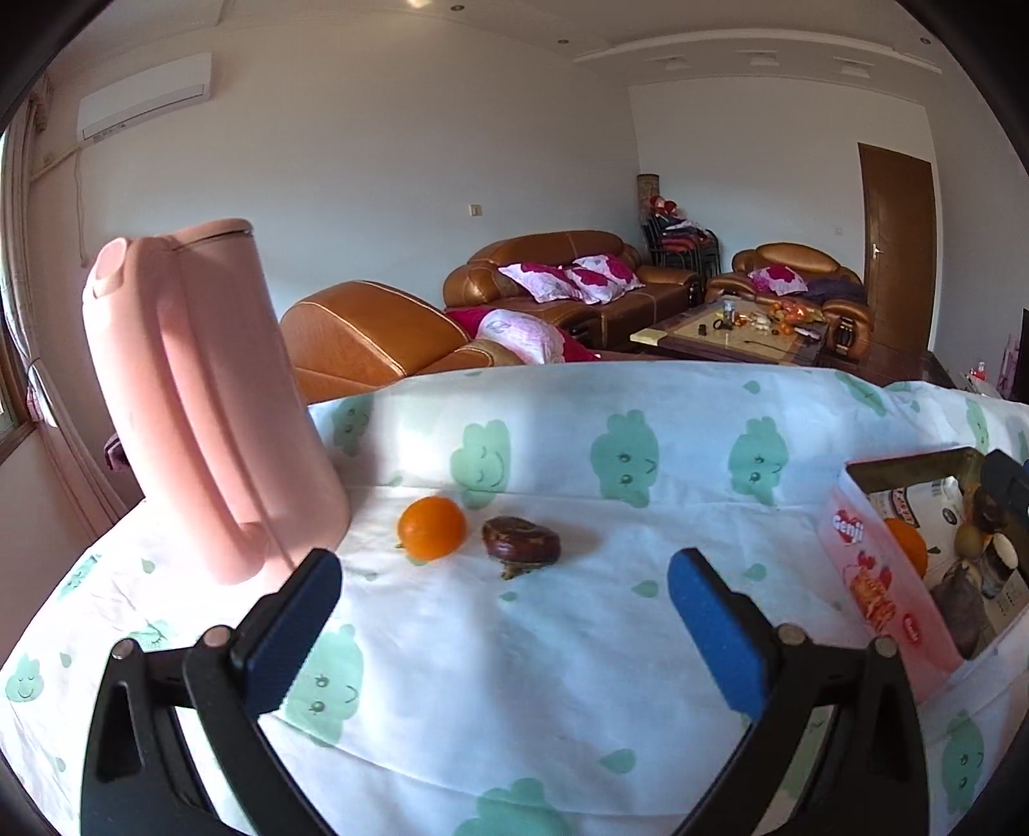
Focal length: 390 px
If the gripper is at the image centre, which way, left or right, must it move in the image to get away from the pink jug?
=> right
To make the loose orange at pixel (433,527)'s bounding box enclose the pink jug as well, do you extend it on the right or left side?
=> left
Counting pixel rows from the top of the image, which of the loose orange at pixel (433,527) or the pink jug has the lower row index?
=> the pink jug
A scanner reads this picture one horizontal line at a time, beginning with the bottom line. Which of the pink jug or the dark brown fruit at pixel (522,539) does it reach first?
=> the dark brown fruit
